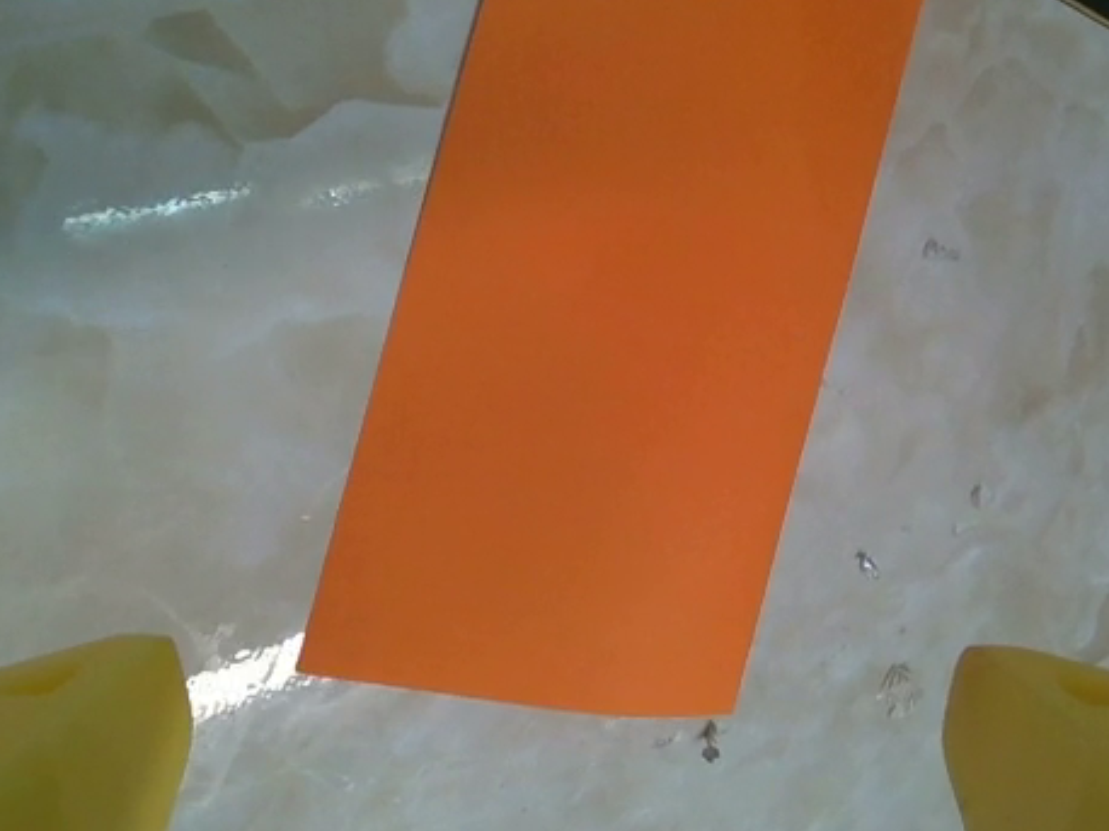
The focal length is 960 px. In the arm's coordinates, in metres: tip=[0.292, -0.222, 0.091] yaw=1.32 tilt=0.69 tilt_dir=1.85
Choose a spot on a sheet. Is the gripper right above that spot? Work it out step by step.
Sheet: at (625, 236)
Where the gripper would land: (295, 496)
Offset right in the picture: about 0.066 m
Offset up in the picture: about 0.042 m
Picture right, in the arm's axes = (cos(yaw), sin(yaw)) = (cos(1.32), sin(1.32)) = (0.248, 0.969)
Picture up, in the arm's axes = (-sin(yaw), cos(yaw)) = (-0.969, 0.248)
Move = offset right * picture right + offset up * picture up = 0.066 * (0.248, 0.969) + 0.042 * (-0.969, 0.248) = (-0.024, 0.074) m
Target = tip + move = (0.292, -0.222) + (-0.024, 0.074) = (0.268, -0.148) m
Length of the move = sqrt((-0.024)^2 + 0.074^2) = 0.078 m
Lined up (within 0.02 m)? 0.078 >= 0.02, so no
